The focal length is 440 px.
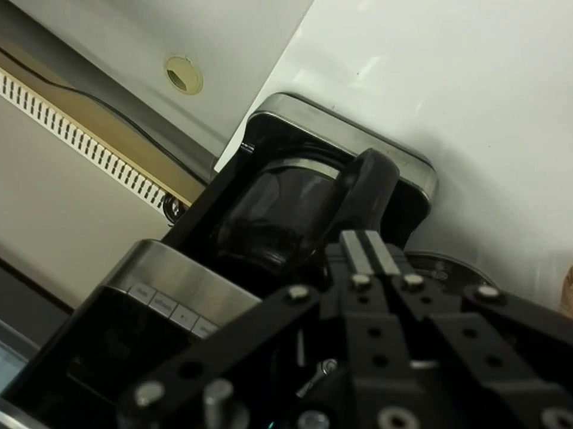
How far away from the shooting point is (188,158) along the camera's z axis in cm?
73.9

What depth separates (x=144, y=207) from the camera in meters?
0.720

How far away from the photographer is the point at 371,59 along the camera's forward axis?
39.5cm

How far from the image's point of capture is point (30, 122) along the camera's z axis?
0.722 metres

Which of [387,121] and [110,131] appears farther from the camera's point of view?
[110,131]

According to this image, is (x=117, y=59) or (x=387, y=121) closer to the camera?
(x=387, y=121)

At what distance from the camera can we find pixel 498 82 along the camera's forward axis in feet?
1.183

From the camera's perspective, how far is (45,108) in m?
0.677

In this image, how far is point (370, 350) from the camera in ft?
0.300

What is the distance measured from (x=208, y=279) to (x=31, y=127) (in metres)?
0.582

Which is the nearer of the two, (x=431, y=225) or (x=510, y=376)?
(x=510, y=376)

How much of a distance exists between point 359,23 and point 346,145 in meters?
0.106

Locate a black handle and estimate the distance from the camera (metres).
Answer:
(369, 179), 0.338 metres

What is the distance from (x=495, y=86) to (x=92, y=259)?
1.820 feet

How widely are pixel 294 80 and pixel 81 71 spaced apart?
0.475 meters

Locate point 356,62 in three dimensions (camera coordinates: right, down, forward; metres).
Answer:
(0.064, -0.140, 0.403)

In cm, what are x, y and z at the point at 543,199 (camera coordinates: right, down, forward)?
(23.8, -1.4, 40.9)

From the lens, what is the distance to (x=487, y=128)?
1.272 ft
